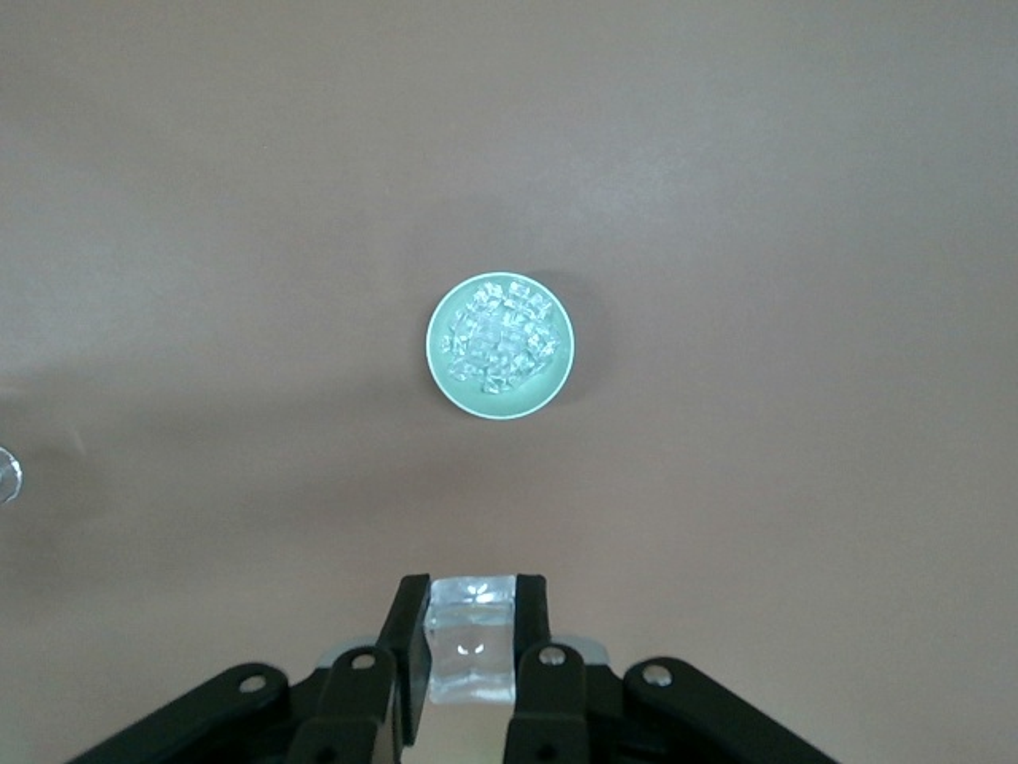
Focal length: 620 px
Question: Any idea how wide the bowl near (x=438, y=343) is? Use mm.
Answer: 139 millimetres

